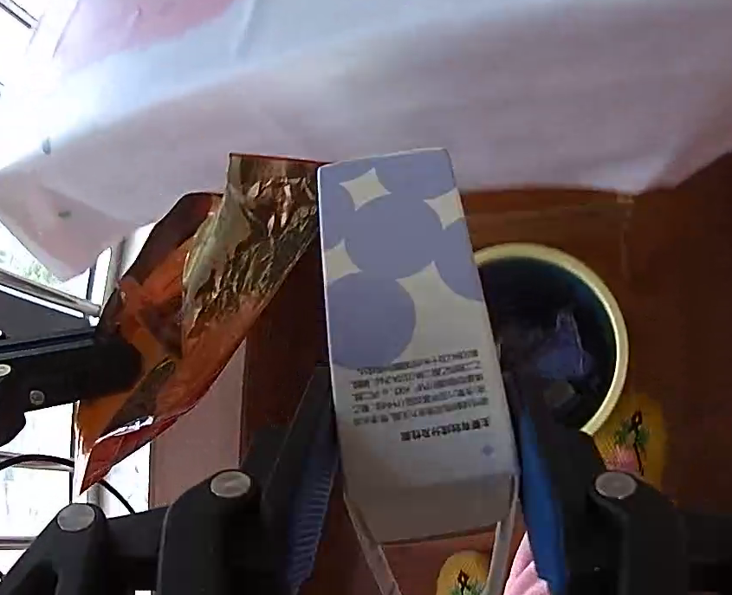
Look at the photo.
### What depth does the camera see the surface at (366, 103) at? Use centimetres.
23.7

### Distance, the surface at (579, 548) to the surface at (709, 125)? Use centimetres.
22.5

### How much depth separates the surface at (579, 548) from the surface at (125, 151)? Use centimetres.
23.3

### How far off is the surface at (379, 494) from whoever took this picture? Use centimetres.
10.3

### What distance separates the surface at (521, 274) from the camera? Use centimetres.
63.9

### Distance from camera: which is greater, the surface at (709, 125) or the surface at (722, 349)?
surface at (722, 349)

